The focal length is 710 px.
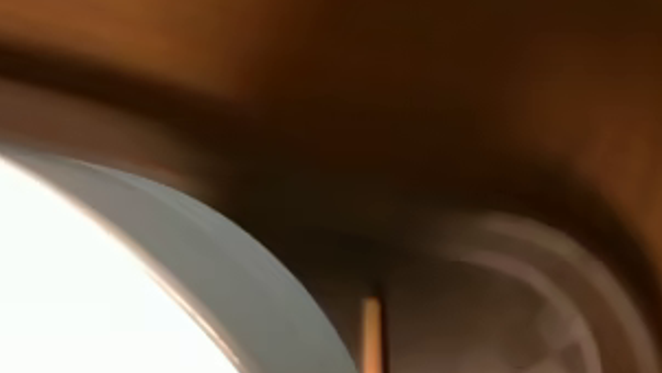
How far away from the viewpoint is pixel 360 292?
20.3 cm

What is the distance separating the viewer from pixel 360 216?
0.669 ft

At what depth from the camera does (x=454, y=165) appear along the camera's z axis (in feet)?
0.653

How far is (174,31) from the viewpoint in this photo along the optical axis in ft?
0.728

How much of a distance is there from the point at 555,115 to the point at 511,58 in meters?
0.020

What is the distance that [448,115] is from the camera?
0.658 ft

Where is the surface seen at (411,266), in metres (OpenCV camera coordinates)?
(0.023, 0.023, 0.200)

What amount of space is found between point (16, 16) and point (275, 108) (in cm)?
9.1

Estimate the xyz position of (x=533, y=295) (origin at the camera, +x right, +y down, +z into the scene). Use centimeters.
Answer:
(5.6, 3.0, 19.1)

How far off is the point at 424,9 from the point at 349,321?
0.299 ft

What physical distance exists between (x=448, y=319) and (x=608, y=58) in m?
0.084

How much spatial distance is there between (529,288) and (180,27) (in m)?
0.129

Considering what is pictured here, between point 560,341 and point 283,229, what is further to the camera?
point 283,229

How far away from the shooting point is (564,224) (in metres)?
0.191

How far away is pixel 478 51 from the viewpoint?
20.0 centimetres

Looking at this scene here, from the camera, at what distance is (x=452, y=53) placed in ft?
0.660

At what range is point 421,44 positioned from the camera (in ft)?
0.668

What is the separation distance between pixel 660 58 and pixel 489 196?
59 millimetres

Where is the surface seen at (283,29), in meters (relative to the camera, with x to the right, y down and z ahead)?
(-0.013, -0.046, 0.214)
